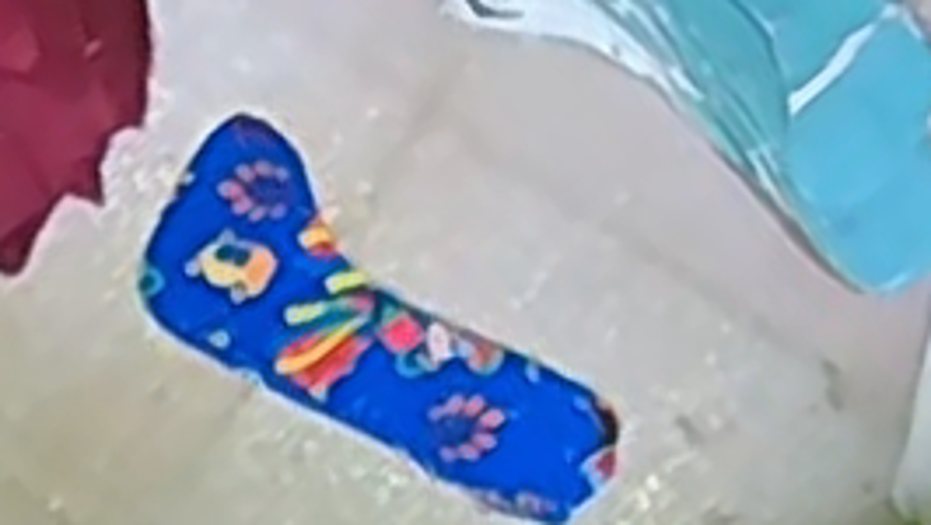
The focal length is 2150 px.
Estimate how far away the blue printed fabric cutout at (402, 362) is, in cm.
74.0
